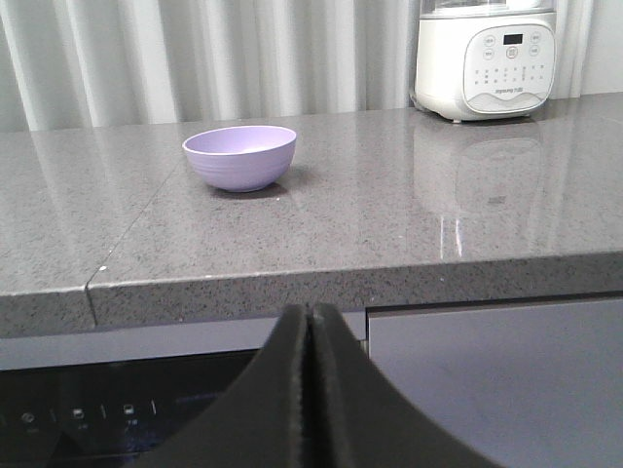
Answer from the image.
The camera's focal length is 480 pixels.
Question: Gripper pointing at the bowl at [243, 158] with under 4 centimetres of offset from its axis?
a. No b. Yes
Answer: a.

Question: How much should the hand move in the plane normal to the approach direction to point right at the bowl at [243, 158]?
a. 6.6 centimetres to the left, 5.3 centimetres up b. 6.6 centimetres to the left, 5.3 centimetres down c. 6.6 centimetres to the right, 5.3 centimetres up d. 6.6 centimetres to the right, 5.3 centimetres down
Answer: b.

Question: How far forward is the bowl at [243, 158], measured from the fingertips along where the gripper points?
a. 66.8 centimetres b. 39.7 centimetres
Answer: b.

